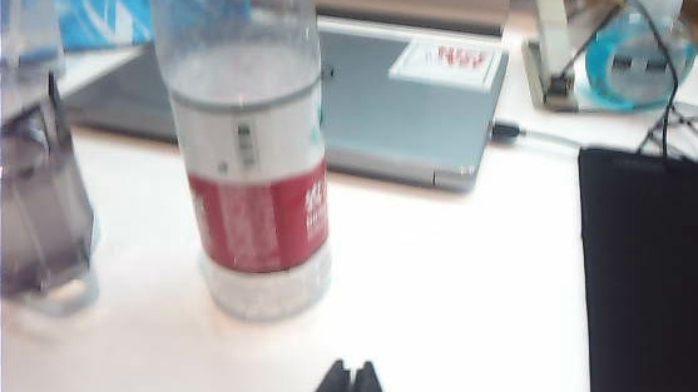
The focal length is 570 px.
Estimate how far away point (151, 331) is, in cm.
27.9
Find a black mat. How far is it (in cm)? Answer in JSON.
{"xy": [694, 302], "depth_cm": 30.4}
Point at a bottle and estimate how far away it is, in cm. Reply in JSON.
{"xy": [246, 103], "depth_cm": 21.3}
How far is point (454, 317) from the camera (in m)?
0.29
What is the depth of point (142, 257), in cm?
32.2
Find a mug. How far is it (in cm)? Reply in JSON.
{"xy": [41, 197], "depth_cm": 25.7}
